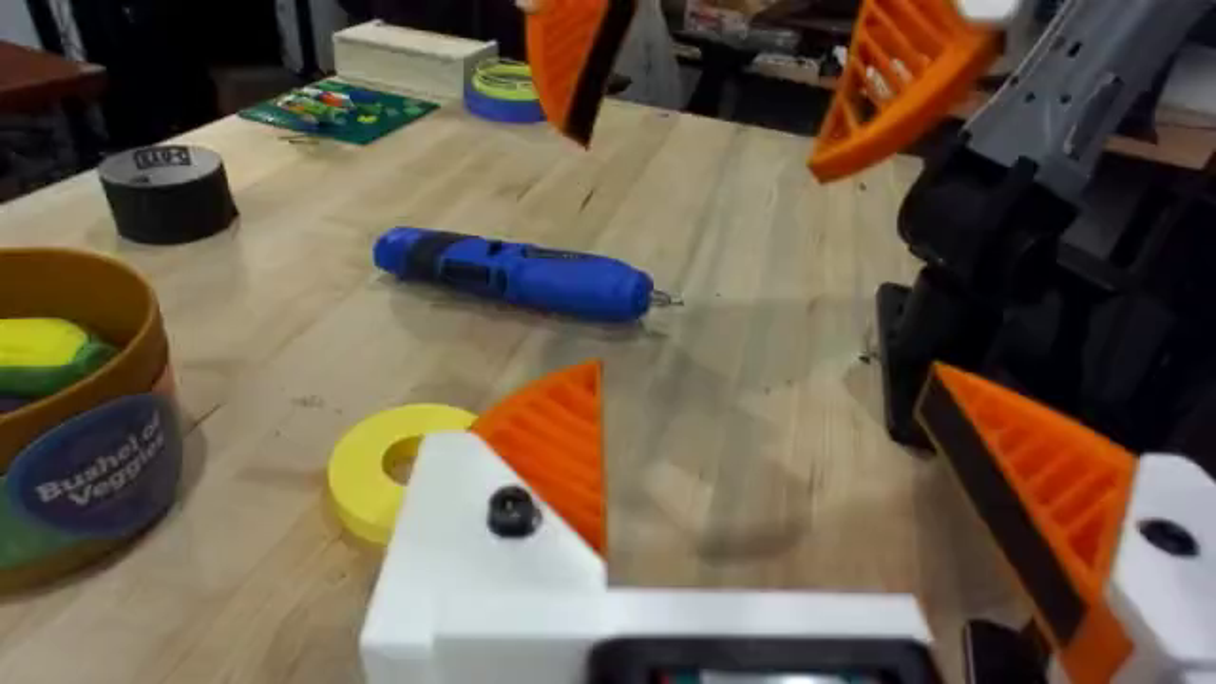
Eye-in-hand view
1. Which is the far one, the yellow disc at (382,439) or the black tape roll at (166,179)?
black tape roll
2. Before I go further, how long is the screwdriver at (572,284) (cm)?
23
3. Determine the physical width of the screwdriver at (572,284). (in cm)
4
